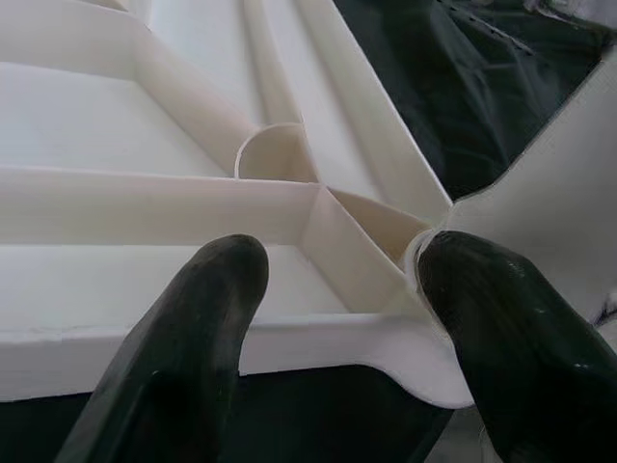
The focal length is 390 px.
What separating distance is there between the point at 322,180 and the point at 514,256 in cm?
10.4

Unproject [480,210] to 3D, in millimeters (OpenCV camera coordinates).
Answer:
(48, -6, 110)

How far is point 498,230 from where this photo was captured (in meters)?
0.10

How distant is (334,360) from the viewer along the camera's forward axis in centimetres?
12.6

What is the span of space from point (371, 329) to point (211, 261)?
2.43 inches

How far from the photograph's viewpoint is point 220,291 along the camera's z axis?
73 mm

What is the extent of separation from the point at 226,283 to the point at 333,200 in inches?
3.59

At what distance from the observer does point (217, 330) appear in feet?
0.22

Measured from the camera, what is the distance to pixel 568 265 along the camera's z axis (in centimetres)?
9.7

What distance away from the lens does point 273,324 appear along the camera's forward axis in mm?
108

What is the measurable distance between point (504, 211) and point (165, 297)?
86 millimetres

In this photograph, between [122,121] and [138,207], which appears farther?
[122,121]

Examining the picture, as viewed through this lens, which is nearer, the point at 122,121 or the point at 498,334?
the point at 498,334

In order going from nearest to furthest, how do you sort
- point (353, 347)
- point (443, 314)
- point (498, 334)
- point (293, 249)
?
1. point (498, 334)
2. point (443, 314)
3. point (353, 347)
4. point (293, 249)

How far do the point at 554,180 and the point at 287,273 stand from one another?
0.338ft

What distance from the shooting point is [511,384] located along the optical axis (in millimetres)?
64

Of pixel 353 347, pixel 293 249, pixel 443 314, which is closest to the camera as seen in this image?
pixel 443 314

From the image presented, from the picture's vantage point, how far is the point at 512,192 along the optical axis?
4.00 inches

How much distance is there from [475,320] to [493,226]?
0.04m

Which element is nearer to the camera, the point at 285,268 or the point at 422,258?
the point at 422,258

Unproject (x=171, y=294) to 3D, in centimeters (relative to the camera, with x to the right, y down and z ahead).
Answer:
(-2.4, 1.1, 6.9)

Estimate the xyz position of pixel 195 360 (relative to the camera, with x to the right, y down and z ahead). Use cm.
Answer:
(-1.7, 2.0, 5.9)

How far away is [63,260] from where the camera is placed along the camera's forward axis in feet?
0.45
